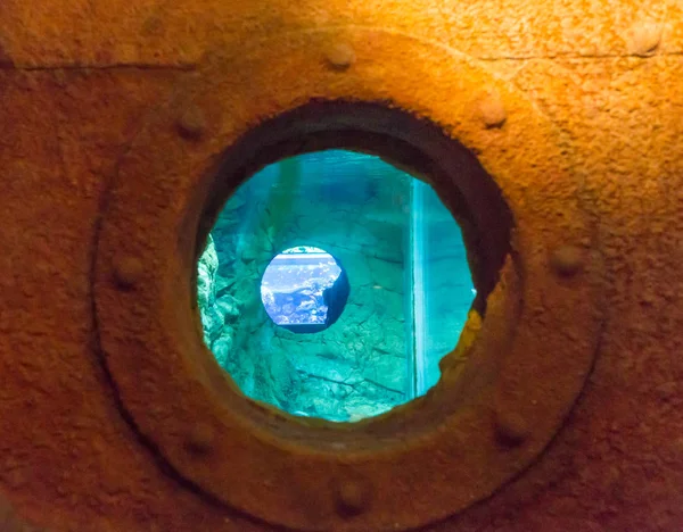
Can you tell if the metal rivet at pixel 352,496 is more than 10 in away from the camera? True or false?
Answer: true
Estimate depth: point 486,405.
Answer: That's 75.4 cm.
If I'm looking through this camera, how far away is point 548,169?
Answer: Looks like 75.8 cm.
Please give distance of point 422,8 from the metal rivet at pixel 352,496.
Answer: Estimated: 44.6 cm.
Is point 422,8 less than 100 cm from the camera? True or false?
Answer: true
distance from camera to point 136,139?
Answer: Looks like 75.6 cm.
